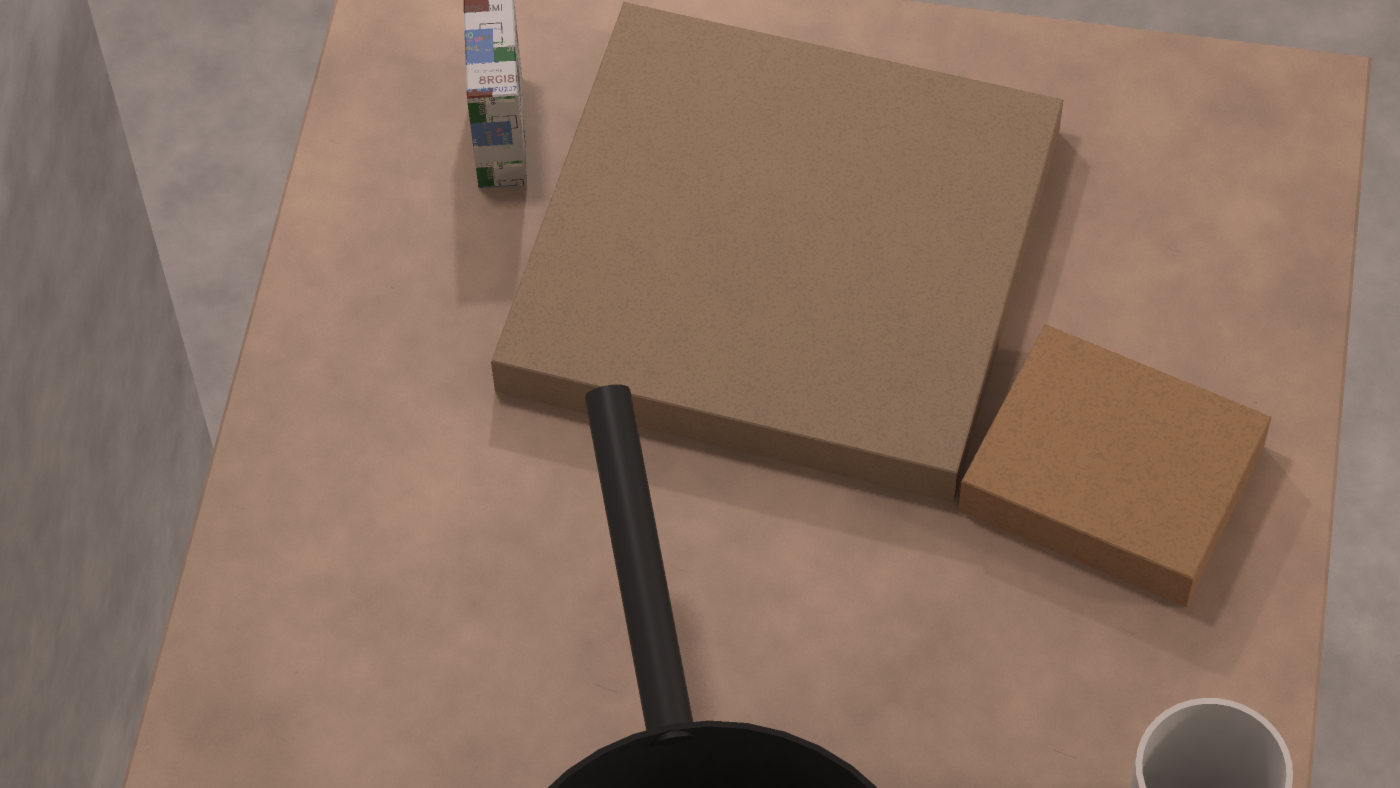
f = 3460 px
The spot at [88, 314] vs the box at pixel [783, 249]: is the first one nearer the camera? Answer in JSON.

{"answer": false}

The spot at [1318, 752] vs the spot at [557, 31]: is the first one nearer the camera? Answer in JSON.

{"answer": false}

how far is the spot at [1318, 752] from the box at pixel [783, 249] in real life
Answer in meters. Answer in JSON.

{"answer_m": 0.87}

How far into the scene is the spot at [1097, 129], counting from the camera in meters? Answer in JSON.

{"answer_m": 1.87}

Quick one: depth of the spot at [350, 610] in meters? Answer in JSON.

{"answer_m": 1.73}

